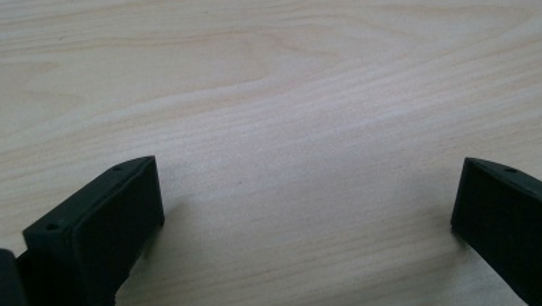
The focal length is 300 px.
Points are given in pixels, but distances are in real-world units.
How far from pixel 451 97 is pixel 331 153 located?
0.06 meters

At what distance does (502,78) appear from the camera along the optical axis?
0.12 m

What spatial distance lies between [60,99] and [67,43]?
3.1 cm

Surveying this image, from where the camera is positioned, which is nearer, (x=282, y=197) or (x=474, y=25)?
(x=282, y=197)

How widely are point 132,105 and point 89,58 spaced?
3.5 centimetres

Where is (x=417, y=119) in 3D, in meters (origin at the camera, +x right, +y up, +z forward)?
(0.057, 0.013, 0.114)

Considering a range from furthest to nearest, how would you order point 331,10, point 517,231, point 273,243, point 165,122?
1. point 331,10
2. point 165,122
3. point 273,243
4. point 517,231

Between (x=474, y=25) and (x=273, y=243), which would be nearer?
(x=273, y=243)

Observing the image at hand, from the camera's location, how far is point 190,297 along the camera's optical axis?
0.296ft

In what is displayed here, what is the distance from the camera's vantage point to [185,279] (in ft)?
0.30

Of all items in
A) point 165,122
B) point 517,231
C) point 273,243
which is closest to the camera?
point 517,231

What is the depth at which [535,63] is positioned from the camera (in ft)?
0.41

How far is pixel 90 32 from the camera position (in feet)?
0.46

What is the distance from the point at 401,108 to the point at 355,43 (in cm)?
3.7

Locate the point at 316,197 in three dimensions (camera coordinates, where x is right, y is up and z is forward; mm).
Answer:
(16, -15, 102)

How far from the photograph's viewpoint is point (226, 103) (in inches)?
4.74

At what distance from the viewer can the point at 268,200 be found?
0.10 m

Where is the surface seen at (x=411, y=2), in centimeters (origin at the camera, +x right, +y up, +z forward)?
(6.8, 7.3, 14.3)

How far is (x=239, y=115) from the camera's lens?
11.8 centimetres

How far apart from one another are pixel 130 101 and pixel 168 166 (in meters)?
0.04

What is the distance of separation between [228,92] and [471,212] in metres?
0.09

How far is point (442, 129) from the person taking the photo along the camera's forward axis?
0.368ft

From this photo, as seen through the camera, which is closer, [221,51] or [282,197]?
[282,197]
